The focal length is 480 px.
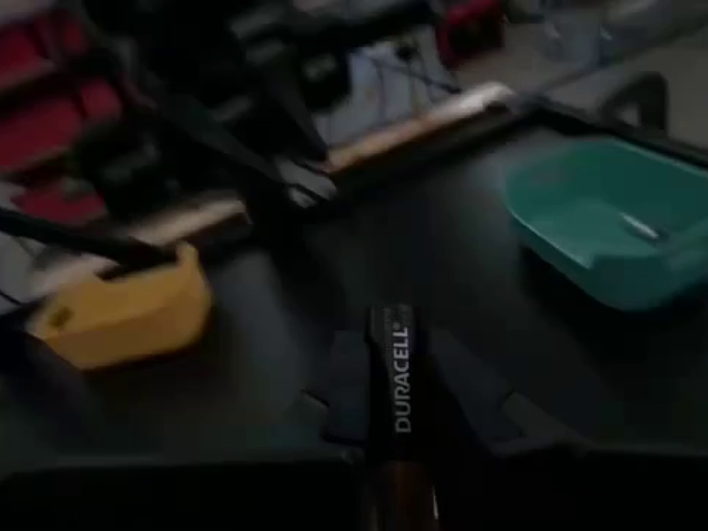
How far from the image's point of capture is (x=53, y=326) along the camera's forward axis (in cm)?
45.8

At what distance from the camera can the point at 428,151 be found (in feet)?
2.021

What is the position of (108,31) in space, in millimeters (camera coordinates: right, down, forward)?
(-156, -148, 301)

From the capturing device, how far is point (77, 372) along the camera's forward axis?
0.477m

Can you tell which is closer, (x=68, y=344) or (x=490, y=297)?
(x=490, y=297)

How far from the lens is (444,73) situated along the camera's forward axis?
3529 millimetres

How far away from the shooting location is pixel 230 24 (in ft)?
0.952

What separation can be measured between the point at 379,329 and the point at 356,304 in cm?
32.3

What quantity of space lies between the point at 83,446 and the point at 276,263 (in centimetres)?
24.9

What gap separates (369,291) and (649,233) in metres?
0.228

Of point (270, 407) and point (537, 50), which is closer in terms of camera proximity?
point (270, 407)

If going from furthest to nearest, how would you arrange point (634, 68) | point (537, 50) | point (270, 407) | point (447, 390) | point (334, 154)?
point (537, 50)
point (634, 68)
point (334, 154)
point (270, 407)
point (447, 390)

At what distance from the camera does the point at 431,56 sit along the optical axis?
345.1 centimetres

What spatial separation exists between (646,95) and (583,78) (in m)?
2.637

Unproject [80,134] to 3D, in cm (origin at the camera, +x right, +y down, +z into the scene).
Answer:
(-14.6, -7.0, 25.3)

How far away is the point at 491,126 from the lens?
614 mm

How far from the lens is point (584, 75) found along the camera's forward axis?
9.297 ft
